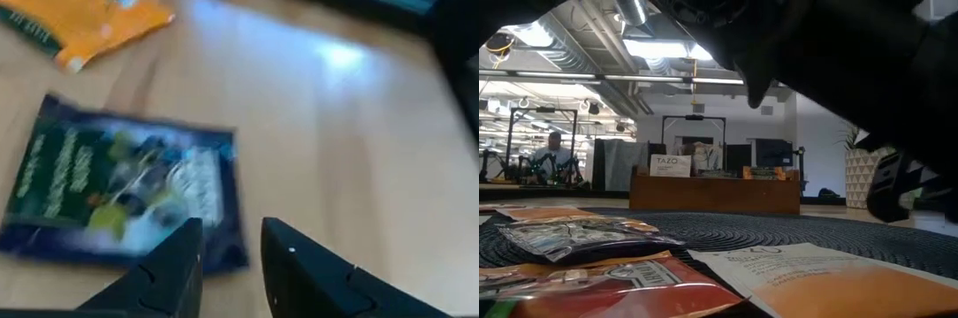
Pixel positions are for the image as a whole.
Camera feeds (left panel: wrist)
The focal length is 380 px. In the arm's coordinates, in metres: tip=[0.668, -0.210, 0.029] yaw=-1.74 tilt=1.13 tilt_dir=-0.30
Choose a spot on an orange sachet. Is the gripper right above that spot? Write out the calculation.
Orange sachet: pixel (77, 17)
Going straight down, the gripper lands at: (204, 264)
Error right in the picture ~ -0.065 m
Error up in the picture ~ 0.122 m
Picture right, in the arm's axes = (cos(yaw), sin(yaw)) = (cos(-1.74), sin(-1.74)) = (-0.168, -0.986)
Picture up, in the arm's axes = (-sin(yaw), cos(yaw)) = (0.986, -0.168)
Move = error right * picture right + error up * picture up = -0.065 * (-0.168, -0.986) + 0.122 * (0.986, -0.168) = (0.131, 0.044) m
Goal = tip + move = (0.668, -0.210) + (0.131, 0.044) = (0.799, -0.166) m
Distance to move = sqrt(0.131**2 + 0.044**2) = 0.138 m
Lined up (within 0.02 m)? 0.138 >= 0.02, so no
